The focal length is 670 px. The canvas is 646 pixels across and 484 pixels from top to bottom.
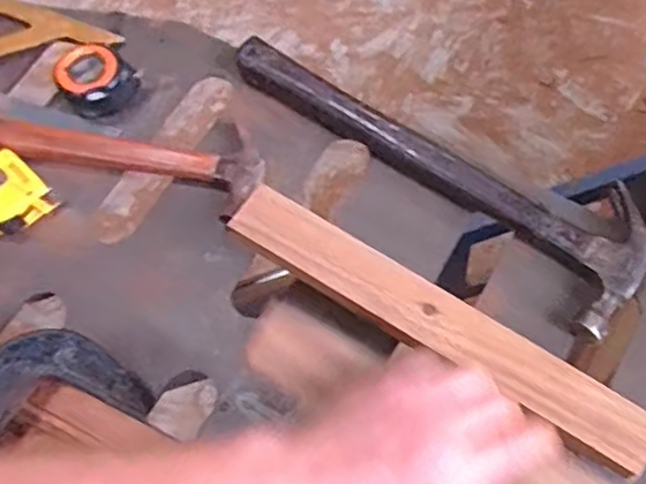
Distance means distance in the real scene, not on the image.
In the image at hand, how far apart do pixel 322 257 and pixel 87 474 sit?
221mm

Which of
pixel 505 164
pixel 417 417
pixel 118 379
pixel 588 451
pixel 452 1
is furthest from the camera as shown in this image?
pixel 452 1

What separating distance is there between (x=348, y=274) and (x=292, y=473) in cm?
18.4

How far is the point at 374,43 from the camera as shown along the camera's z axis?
1.686m

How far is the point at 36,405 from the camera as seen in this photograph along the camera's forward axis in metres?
0.522

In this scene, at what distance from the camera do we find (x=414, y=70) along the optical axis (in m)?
1.632

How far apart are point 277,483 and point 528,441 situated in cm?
13.3

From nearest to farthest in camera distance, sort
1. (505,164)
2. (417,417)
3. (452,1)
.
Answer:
1. (417,417)
2. (505,164)
3. (452,1)

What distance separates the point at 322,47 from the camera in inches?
66.39

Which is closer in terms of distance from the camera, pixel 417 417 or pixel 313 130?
pixel 417 417

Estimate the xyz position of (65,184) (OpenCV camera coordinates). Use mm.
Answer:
(-217, -46, 646)

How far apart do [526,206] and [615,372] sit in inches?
6.23

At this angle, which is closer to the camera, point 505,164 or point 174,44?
point 174,44

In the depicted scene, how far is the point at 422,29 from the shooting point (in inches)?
65.93

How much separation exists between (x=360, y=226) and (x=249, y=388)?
0.561ft

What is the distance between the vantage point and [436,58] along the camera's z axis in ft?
5.379

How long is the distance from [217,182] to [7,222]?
0.177m

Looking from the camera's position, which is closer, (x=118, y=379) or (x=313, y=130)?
(x=118, y=379)

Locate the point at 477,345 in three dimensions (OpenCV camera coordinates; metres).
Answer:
(0.105, 0.070, 0.441)

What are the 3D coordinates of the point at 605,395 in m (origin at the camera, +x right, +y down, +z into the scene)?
(0.187, 0.102, 0.412)

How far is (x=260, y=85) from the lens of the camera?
0.654 metres

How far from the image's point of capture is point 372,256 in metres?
0.481

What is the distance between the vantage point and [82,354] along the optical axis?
0.530 meters
